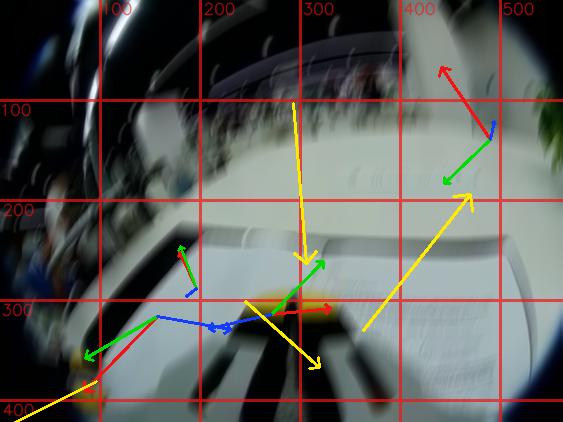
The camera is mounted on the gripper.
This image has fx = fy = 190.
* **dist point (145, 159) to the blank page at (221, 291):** 527 cm
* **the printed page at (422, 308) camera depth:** 8 cm
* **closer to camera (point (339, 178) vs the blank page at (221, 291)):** the blank page at (221, 291)
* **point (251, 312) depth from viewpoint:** 8 cm
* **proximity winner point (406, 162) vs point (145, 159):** point (406, 162)
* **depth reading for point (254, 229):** 24 cm
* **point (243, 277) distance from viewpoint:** 16 cm
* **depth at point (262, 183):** 39 cm
